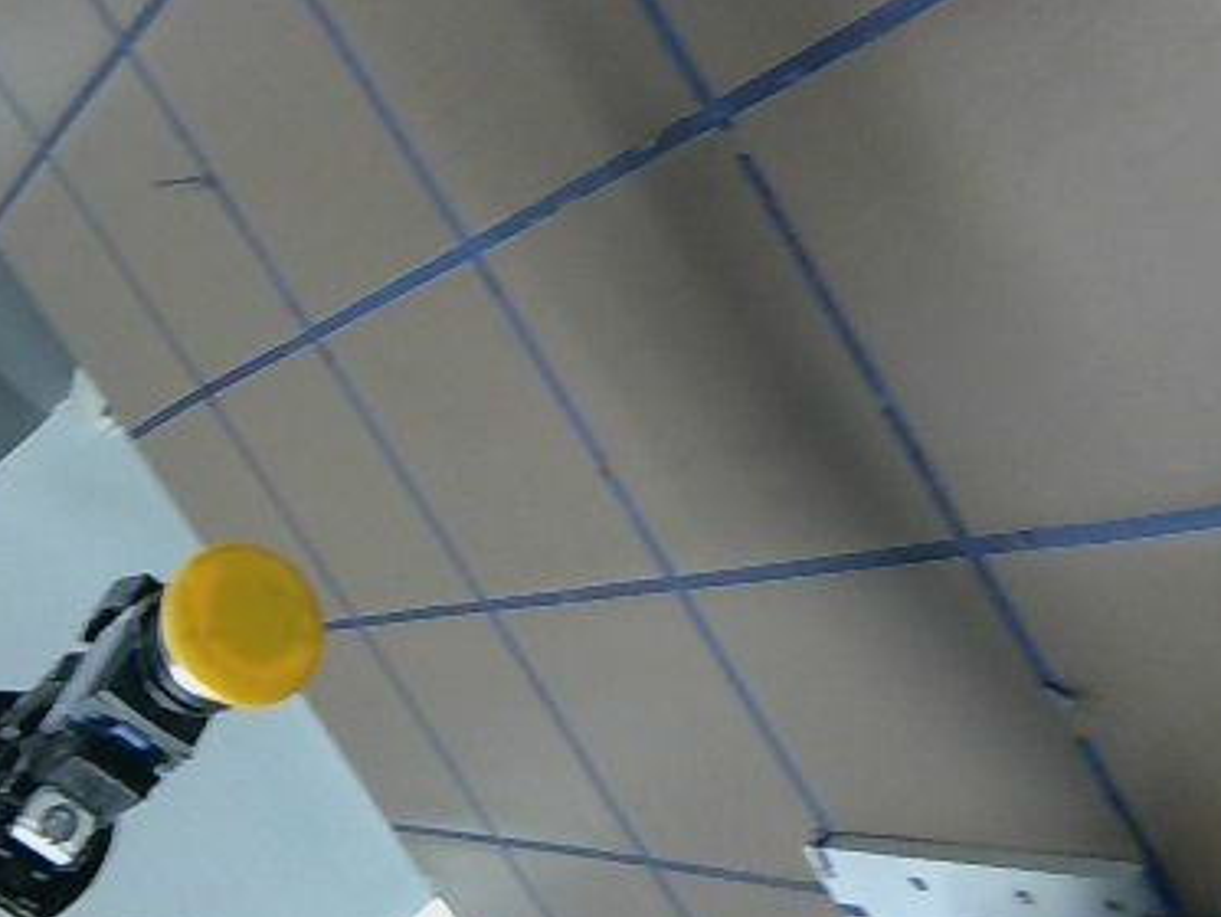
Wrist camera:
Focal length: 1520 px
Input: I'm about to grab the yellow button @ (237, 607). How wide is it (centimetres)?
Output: 4.9 centimetres
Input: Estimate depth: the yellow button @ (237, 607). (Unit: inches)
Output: 18.5 inches
